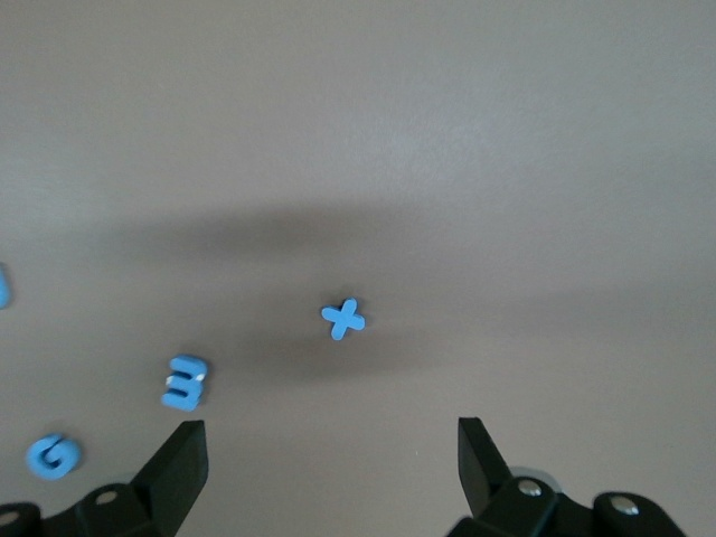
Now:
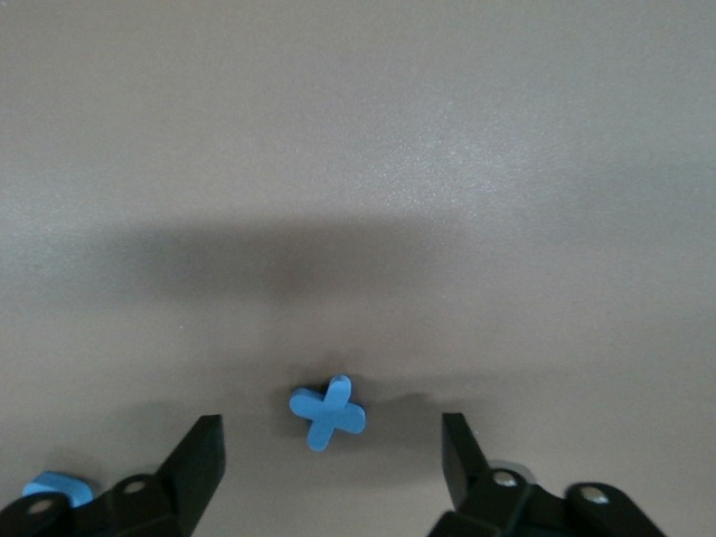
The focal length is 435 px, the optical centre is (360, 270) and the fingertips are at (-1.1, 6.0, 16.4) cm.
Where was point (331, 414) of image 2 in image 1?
[345, 318]
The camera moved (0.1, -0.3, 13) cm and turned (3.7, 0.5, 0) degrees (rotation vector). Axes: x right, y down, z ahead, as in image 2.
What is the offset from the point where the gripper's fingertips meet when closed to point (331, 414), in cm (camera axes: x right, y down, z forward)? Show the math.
Same point in image 1: (345, 318)
Lens distortion: small
With the camera's turn undone = (345, 318) rotated by (-3.7, -0.5, 0) degrees = (341, 347)
Disparity in y = 347 - 414 = -67 px
Pixels from centre = 347 - 270 = 77 px
Depth = (focal length * move down - pixels from centre * move ahead) / disparity = (435 * (-0.3) - 77 * 13) / (-67) = (-130.5 - 1001) / (-67) = -1131.5 / (-67) = 16.9 cm
Right of the camera = (x - centre x) * depth / focal length = (331 - 360) * 16.9 / 435 = -1.1 cm
Down from the camera = (y - centre y) * depth / focal length = (414 - 270) * 16.9 / 435 = 5.6 cm
From the fingertips = (right, down, depth) - fingertips = (-1.1, 5.6, 16.9) - (-1.1, 6.0, 16.4) = (0.0, -0.4, 0.5) cm
Between the fingers? maybe
